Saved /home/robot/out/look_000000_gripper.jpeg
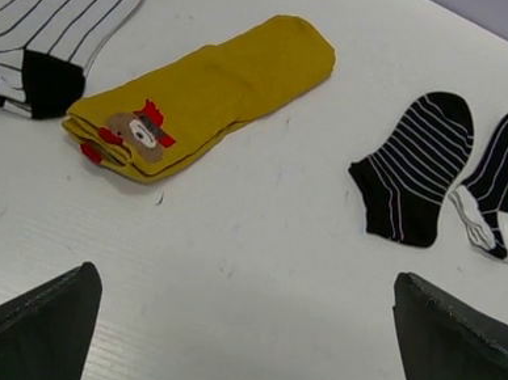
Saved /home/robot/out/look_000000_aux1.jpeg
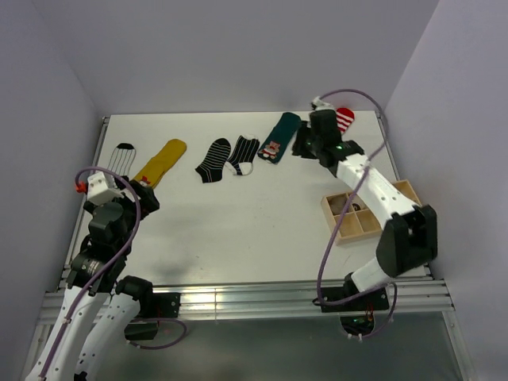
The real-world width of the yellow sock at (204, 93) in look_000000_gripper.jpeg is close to 0.08m.
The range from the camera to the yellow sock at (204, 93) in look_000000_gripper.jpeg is 0.44m.
